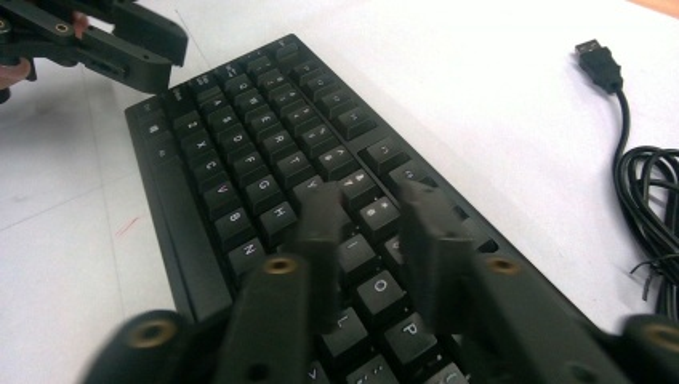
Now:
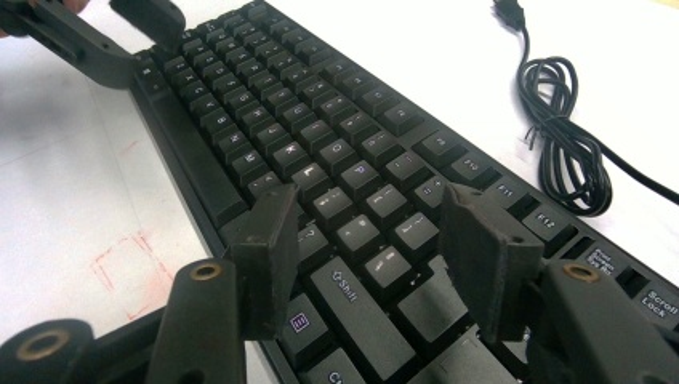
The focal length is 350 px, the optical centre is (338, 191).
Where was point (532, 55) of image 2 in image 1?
[634, 135]
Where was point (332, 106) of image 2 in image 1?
[373, 212]
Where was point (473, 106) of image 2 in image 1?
[553, 207]
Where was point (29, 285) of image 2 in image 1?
out of view
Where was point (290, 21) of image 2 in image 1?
[325, 69]
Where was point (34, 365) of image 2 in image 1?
on the gripper
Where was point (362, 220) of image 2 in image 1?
out of view
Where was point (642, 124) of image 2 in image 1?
out of view
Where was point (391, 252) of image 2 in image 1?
out of view
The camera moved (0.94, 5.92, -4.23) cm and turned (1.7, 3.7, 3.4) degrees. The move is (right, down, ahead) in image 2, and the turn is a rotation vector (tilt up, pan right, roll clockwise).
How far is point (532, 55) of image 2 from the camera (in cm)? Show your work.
Same point in image 1: (634, 135)
Lens distortion: small
Without the rotation = (634, 135) rotated by (-1.7, -3.7, -3.4) degrees = (593, 132)
Parallax in y = 132 - 55 = 77 px
Pixels from centre = 132 - 191 = -59 px
Depth = (focal length * move down - pixels from centre * move ahead) / parallax = (350 * 5.92 - (-59) * (-4.23)) / 77 = (2072 - 249.57) / 77 = 1822.43 / 77 = 23.7 cm
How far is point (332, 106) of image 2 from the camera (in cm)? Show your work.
Same point in image 1: (373, 212)
Lens distortion: small
Without the rotation = (373, 212) rotated by (-1.7, -3.7, -3.4) degrees = (352, 221)
Parallax in y = 221 - 106 = 115 px
Pixels from centre = 221 - 191 = 30 px
Depth = (focal length * move down - pixels from centre * move ahead) / parallax = (350 * 5.92 - 30 * (-4.23)) / 115 = (2072 - (-126.9)) / 115 = 2198.9 / 115 = 19.1 cm
